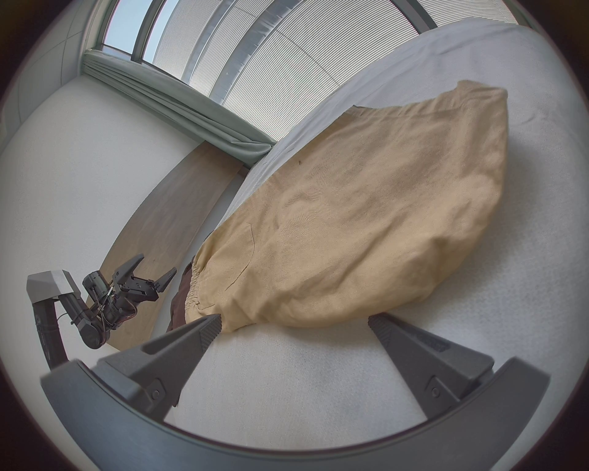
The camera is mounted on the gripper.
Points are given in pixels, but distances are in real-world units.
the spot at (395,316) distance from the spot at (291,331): 80mm.
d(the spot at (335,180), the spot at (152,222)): 1011mm.
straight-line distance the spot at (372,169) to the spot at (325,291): 106mm.
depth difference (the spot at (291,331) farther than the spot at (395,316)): 47mm.
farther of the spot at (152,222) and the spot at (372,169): The spot at (152,222).
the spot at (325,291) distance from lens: 90mm.
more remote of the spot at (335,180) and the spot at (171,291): The spot at (171,291).
